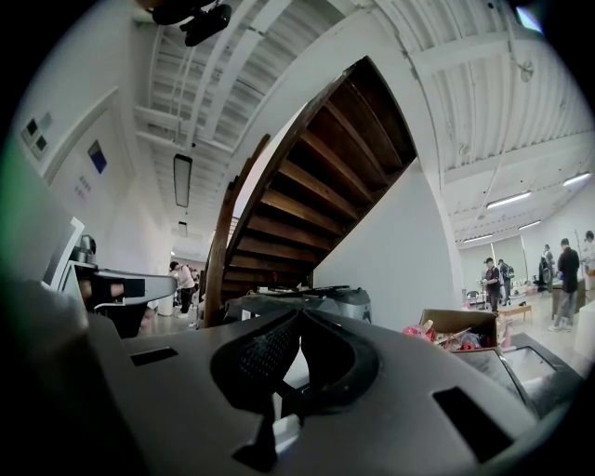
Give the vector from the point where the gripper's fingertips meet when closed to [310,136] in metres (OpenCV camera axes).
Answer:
(0.069, -0.854, 0.880)

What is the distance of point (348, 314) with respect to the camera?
1.11 m

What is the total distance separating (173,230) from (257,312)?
203.95 inches

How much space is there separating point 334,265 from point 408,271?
1000 millimetres

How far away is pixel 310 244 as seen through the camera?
179.4 centimetres

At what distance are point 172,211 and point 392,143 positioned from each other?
459.5 centimetres

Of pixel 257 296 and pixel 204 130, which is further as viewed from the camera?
pixel 204 130

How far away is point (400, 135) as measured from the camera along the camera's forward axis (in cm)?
119.7

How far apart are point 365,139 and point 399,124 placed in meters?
0.45

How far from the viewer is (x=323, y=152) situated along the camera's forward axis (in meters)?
1.08

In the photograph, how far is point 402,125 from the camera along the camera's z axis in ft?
3.53

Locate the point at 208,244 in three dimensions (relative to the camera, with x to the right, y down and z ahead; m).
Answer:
(-3.169, 0.264, 4.253)

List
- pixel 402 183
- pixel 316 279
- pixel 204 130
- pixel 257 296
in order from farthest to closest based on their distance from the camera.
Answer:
pixel 316 279
pixel 402 183
pixel 204 130
pixel 257 296

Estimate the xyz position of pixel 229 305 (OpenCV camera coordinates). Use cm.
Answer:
(-50.2, 47.6, 84.7)

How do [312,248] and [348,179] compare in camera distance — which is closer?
[348,179]

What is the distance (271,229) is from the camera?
4.724 feet

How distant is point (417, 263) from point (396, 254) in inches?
10.38

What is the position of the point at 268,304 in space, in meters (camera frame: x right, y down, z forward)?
(-0.184, 0.368, 0.704)

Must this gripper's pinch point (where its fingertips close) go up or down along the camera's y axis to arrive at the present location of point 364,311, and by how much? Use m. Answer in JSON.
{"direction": "down", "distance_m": 0.677}

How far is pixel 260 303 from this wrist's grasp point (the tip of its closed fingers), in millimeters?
731

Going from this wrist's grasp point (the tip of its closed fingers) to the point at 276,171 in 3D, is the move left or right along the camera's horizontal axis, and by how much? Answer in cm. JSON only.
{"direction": "left", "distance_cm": 19.2}

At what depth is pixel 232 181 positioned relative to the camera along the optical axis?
5.838 ft

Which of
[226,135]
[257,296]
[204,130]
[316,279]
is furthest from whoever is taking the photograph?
[316,279]

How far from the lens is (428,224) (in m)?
1.26

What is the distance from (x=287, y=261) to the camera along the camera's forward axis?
209.3 centimetres

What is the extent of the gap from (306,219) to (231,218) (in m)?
0.99

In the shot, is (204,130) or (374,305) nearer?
(204,130)
